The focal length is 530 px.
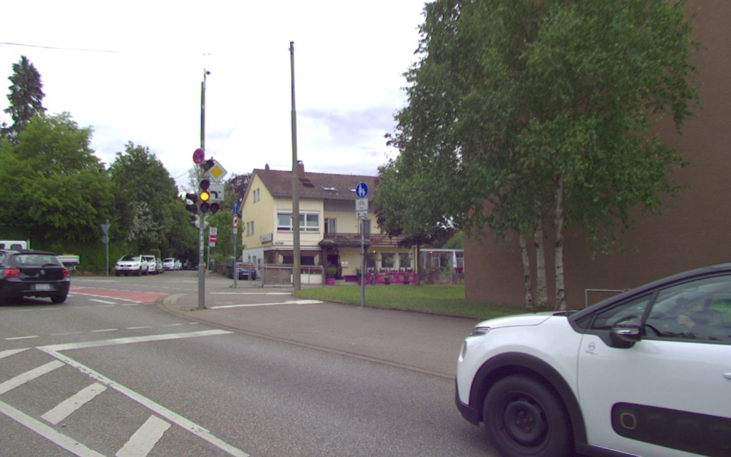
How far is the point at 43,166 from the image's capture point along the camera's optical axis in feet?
118

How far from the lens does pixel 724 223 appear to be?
13545 mm

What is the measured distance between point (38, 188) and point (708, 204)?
35.6 m

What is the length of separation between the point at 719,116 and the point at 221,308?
1326cm

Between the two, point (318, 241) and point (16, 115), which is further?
point (16, 115)

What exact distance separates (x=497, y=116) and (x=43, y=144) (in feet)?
119

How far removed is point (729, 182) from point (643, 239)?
7.47 ft

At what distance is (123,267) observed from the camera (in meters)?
37.4

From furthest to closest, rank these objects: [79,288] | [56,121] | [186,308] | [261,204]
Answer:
[261,204]
[56,121]
[186,308]
[79,288]

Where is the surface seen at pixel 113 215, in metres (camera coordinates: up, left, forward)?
(0.96, 19.46, 39.42)

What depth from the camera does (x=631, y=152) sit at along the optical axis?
1039cm

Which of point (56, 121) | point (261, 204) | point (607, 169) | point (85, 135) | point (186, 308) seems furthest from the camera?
point (261, 204)

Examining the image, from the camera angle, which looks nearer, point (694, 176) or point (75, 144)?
point (694, 176)

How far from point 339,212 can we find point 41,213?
24.3 metres

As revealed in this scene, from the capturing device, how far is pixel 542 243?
13.9m

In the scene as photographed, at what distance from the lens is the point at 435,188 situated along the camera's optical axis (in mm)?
11590

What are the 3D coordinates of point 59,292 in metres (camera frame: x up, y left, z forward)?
(-1.51, 7.48, 12.39)

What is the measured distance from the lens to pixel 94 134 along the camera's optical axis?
37.6 m

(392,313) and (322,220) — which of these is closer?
(392,313)

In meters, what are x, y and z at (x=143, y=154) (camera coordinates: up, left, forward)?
(6.58, 20.34, 47.09)

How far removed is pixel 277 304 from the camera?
15046 mm

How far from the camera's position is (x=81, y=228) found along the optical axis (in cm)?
3597

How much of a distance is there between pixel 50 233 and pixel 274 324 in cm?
3082
